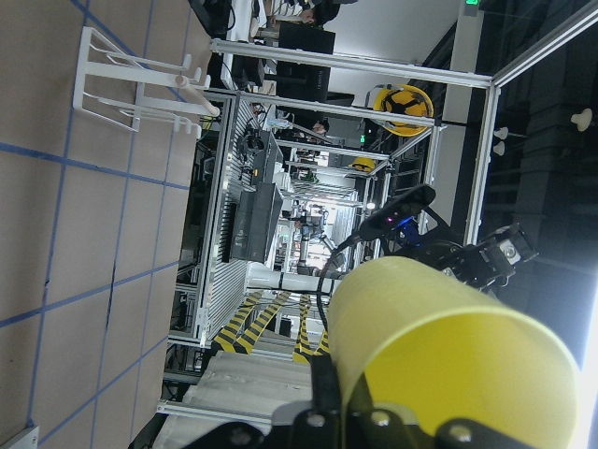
Q1. Estimate depth: the spot at (175, 108).
A1. Its depth is about 35.7 inches.

Q2. I want to know how far the spot at (391, 332) is from the camera.
A2. That's 4.9 inches.

Q3. How far is the spot at (484, 158) from me, looking through this camera?
A3. Around 52.3 inches.

Q4. Which of these is closer to the viewer: the spot at (130, 280) or the spot at (364, 60)?
A4. The nearer one is the spot at (130, 280).

Q5. Looking at this photo, would you say the spot at (150, 302) is nearer to the camera than the spot at (146, 108)?
A5. No

Q6. Can you measure the spot at (146, 108) to the spot at (150, 302)?
A6. 22.4 inches

